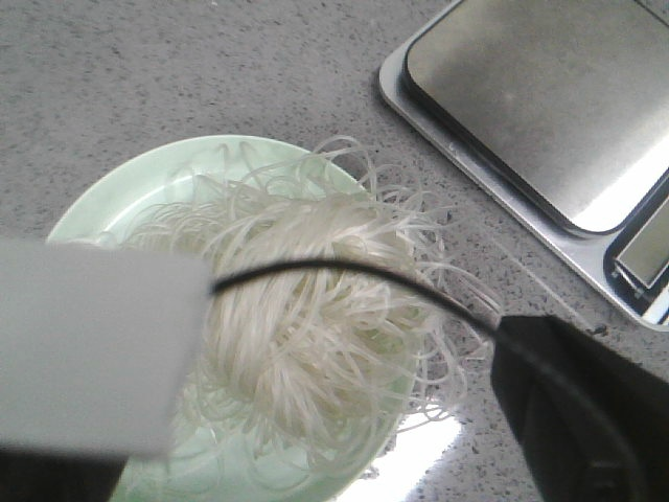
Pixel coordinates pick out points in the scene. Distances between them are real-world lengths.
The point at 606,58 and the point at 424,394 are 0.20 m apart.
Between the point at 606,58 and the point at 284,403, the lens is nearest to the point at 284,403.
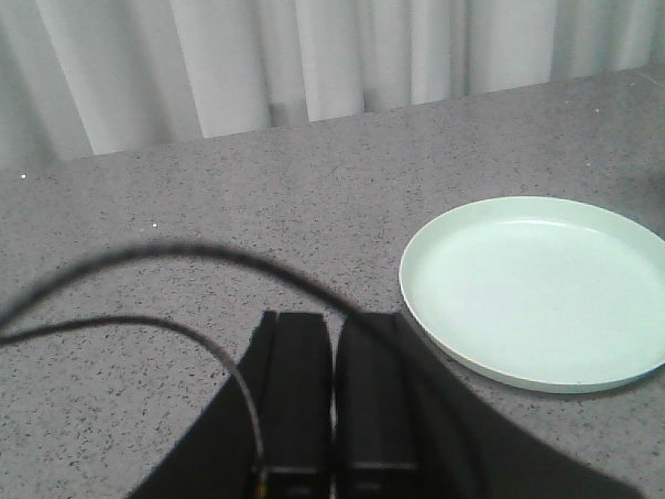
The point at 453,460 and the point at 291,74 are 0.65 m apart.
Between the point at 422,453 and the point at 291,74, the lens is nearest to the point at 422,453.
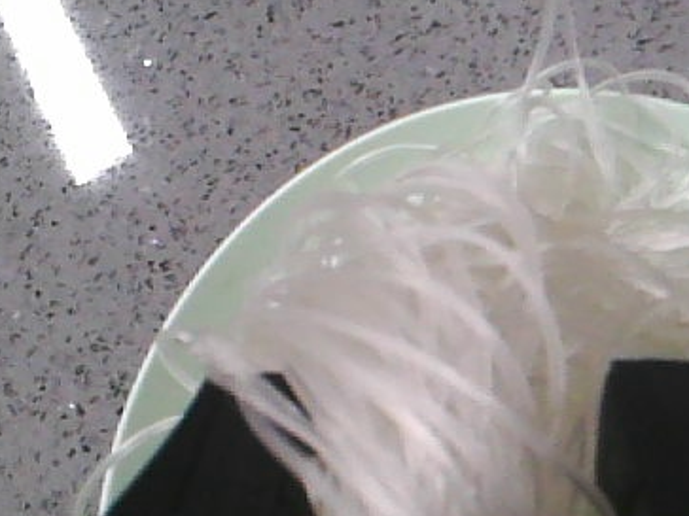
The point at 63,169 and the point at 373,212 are 0.14 m apart.
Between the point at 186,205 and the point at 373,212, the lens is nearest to the point at 373,212.
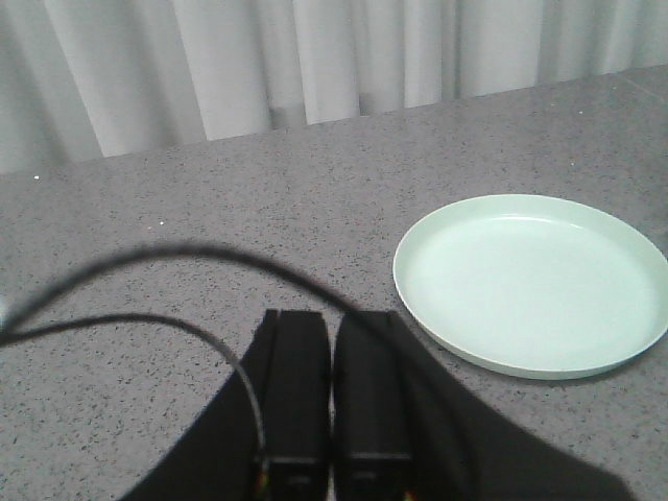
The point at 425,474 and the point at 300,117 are 0.65 m apart.
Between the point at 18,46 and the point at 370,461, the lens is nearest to the point at 370,461.
